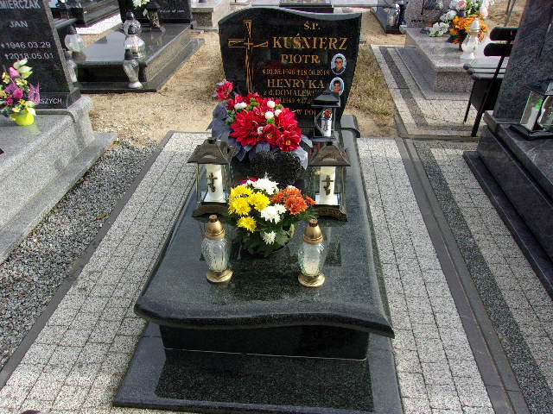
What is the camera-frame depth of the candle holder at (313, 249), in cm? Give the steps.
Opposite edges: (311, 219), (311, 287)
True size across the view ≈ 23.8 cm
Size in pixels = 287 - 219 = 68 px
Focal length ≈ 430 px
Depth = focal length * true size / size in pixels = 430 * 23.8 / 68 = 150.5 cm
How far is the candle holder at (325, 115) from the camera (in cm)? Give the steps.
Opposite edges: (325, 90), (325, 141)
True size across the view ≈ 30.2 cm
Size in pixels = 141 - 90 = 51 px
Depth = focal length * true size / size in pixels = 430 * 30.2 / 51 = 254.6 cm
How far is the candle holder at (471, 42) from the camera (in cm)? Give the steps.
Opposite edges: (478, 18), (464, 62)
True size across the view ≈ 44.2 cm
Size in pixels = sqrt((478 - 464)^2 + (62 - 18)^2) = 46 px
Depth = focal length * true size / size in pixels = 430 * 44.2 / 46 = 413.2 cm
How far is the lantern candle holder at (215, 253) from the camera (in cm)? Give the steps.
Opposite edges: (210, 215), (220, 283)
True size across the view ≈ 25.0 cm
Size in pixels = sqrt((220 - 210)^2 + (283 - 215)^2) = 69 px
Depth = focal length * true size / size in pixels = 430 * 25.0 / 69 = 155.8 cm
